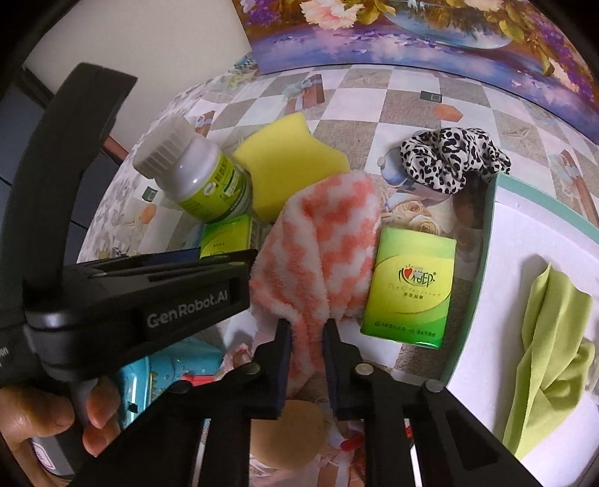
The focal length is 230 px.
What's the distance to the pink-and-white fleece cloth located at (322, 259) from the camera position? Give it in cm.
around 12.1 cm
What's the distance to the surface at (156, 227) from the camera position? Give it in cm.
around 25.1 cm
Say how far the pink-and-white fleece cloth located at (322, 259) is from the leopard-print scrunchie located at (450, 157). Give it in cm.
around 10.9 cm
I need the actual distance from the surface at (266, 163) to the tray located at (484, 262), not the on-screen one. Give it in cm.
around 16.6 cm
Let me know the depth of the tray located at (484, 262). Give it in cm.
around 9.4 cm
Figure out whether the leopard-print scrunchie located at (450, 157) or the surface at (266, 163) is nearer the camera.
the leopard-print scrunchie located at (450, 157)
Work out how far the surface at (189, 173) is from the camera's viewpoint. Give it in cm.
around 14.2 cm
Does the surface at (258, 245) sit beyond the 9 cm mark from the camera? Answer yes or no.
yes
